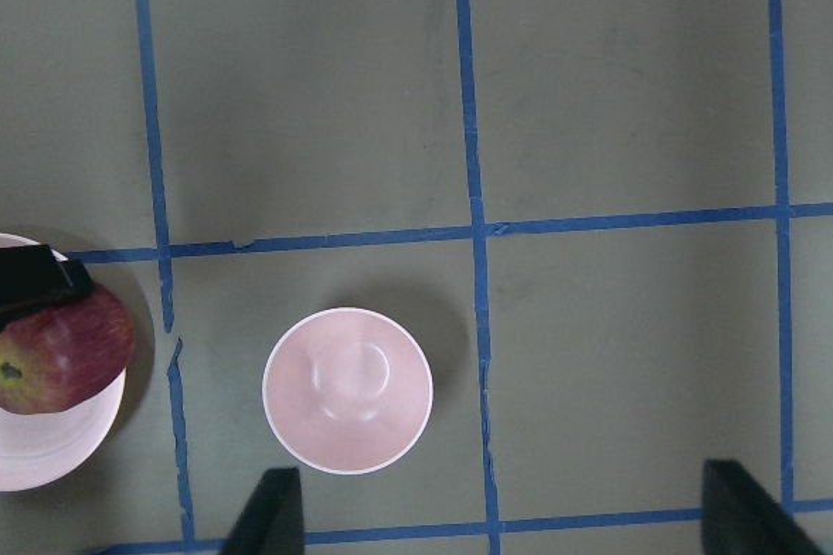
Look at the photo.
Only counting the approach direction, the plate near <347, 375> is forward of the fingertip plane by 344 mm.
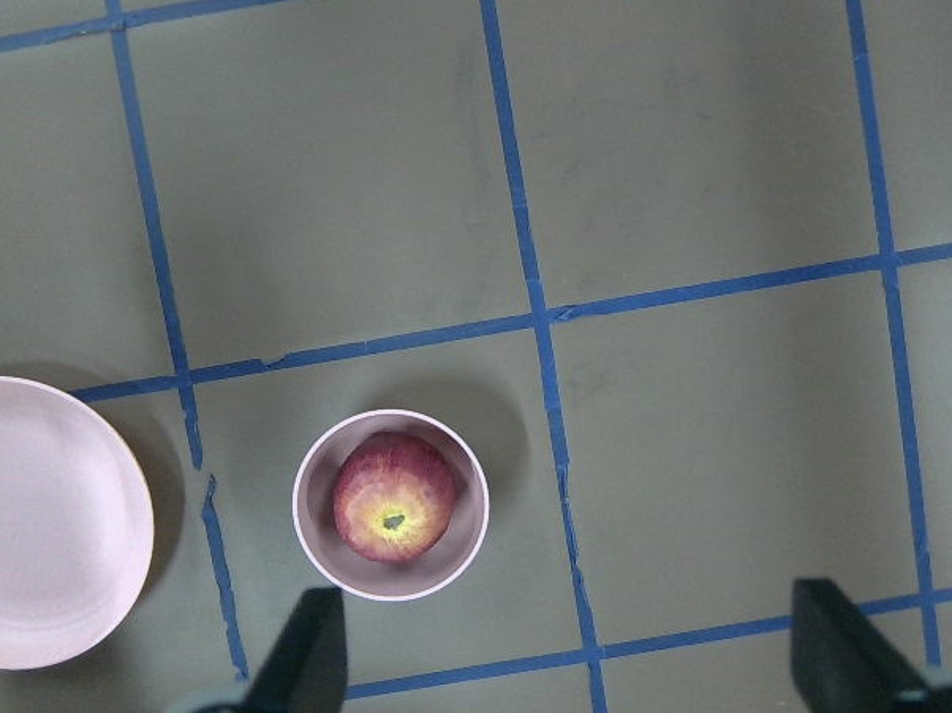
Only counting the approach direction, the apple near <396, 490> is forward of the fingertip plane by 274 mm.
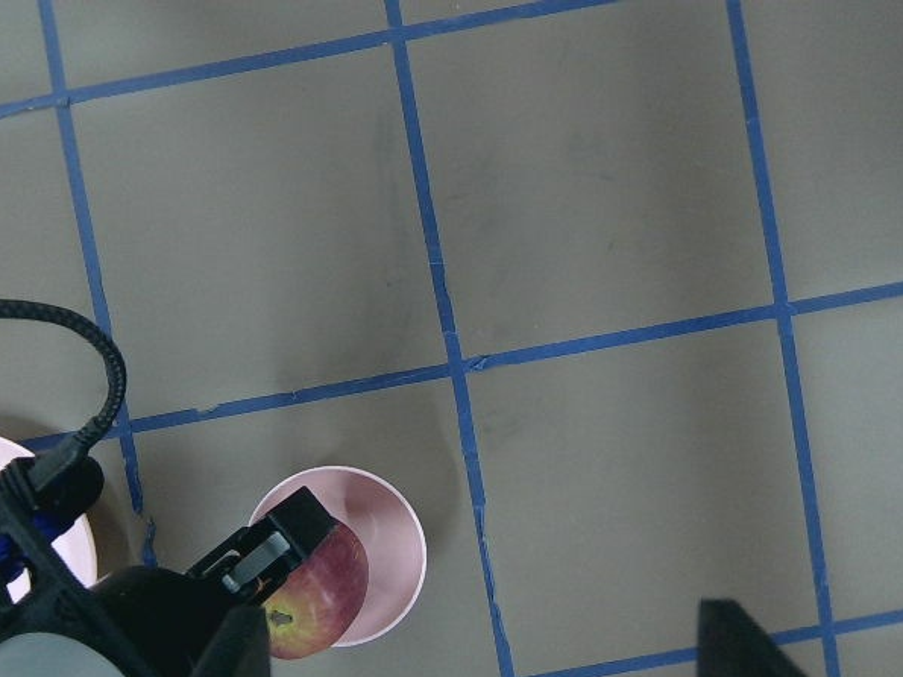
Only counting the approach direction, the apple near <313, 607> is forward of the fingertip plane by 231 mm.
